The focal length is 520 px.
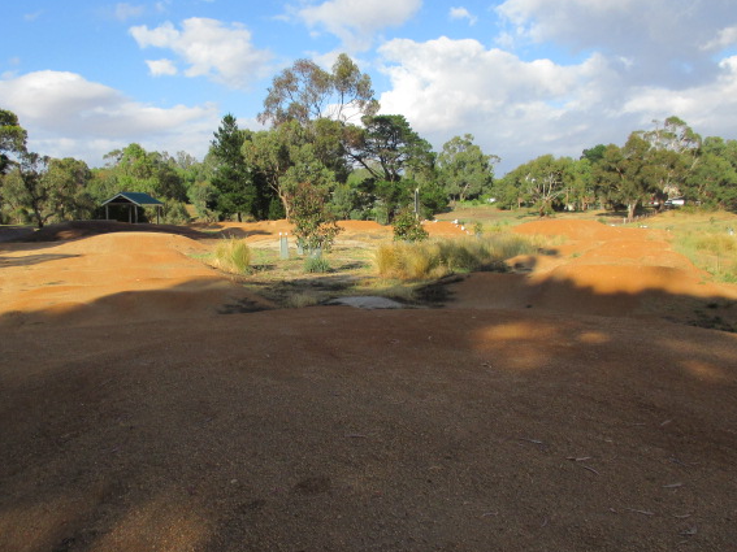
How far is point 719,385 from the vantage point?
204 inches

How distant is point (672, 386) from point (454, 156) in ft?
237

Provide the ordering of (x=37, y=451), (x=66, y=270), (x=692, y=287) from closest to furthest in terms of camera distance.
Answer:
(x=37, y=451) < (x=692, y=287) < (x=66, y=270)

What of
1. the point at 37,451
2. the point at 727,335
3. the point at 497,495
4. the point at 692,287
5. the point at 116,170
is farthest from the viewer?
the point at 116,170

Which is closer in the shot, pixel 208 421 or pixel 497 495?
pixel 497 495

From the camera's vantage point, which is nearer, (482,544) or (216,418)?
(482,544)

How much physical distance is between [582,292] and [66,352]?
33.1 ft

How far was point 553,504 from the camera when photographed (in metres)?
2.99

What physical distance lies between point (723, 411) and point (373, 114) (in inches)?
2143

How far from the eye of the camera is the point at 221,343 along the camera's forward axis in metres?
6.70

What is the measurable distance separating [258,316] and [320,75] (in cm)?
4998

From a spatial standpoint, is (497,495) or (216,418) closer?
(497,495)

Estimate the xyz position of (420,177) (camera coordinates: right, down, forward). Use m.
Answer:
(5.53, -10.57, 55.78)

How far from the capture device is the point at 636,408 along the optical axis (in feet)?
15.0

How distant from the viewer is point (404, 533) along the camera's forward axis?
2666mm

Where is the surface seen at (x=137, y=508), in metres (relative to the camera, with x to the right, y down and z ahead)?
(-1.29, 1.30, 2.86)

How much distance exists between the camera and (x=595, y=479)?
3.31 metres

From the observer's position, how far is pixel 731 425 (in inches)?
167

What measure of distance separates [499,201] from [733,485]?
2404 inches

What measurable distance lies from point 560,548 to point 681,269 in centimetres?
1112

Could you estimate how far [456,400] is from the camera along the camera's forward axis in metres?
4.70

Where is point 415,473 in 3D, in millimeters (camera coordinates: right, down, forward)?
(297, 1260, 3324)

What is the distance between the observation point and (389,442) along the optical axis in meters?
3.78
